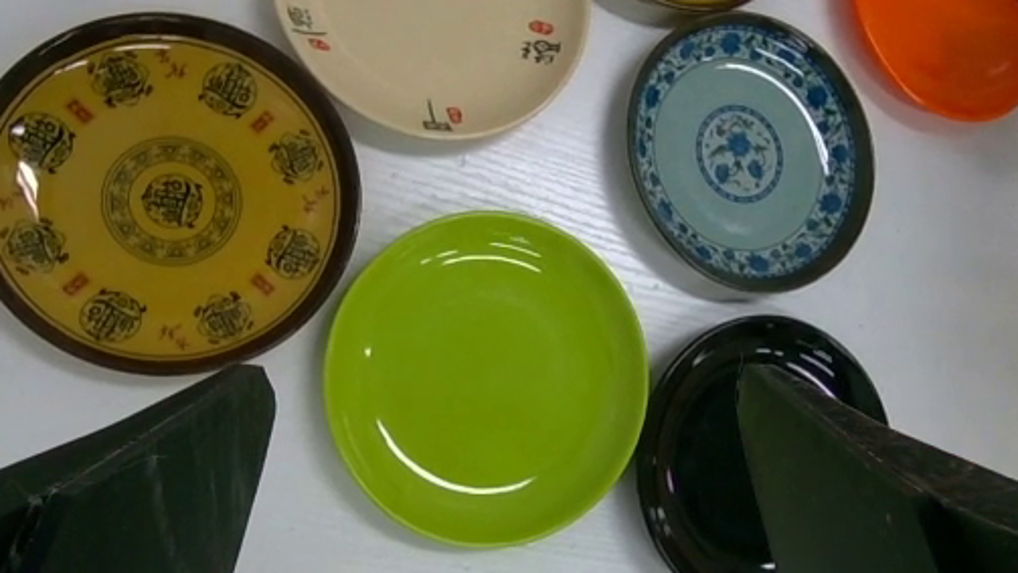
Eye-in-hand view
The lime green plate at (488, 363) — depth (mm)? ~371 millimetres
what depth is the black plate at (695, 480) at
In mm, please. ~391 millimetres
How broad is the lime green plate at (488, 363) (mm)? ~150 millimetres
